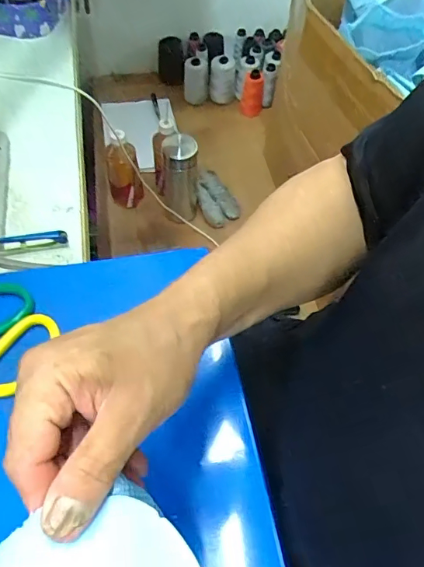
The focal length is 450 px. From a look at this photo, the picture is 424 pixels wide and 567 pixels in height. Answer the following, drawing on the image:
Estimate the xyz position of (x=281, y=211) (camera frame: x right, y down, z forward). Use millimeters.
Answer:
(50, -52, 328)

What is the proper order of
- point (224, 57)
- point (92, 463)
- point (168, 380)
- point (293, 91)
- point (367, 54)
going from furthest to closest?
point (224, 57) → point (293, 91) → point (367, 54) → point (168, 380) → point (92, 463)

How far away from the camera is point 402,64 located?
0.632 meters

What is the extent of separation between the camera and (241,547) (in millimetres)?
357

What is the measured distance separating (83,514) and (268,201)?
0.765ft

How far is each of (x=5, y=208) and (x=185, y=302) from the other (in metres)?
0.349

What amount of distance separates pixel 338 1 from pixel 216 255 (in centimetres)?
72.1

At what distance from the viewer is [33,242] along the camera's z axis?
18.71 inches

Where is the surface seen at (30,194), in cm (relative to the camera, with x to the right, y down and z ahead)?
(-36.5, -17.8, 90.8)

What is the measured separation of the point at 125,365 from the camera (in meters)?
0.212

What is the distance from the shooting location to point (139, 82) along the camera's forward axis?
1280mm

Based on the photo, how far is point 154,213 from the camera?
1.023 metres

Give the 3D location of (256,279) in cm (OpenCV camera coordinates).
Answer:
(2.8, -0.3, 28.8)

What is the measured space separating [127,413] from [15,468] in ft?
0.174

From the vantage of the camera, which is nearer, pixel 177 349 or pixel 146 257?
pixel 177 349

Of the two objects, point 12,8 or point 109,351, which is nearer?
point 109,351

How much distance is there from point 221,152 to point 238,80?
0.225 meters

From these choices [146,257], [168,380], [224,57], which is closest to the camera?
[168,380]

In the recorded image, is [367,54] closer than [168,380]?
No

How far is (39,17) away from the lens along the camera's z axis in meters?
0.659

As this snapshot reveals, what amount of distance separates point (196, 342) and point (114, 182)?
2.665 ft

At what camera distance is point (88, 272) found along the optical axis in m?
0.453

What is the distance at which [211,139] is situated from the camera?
1300 millimetres
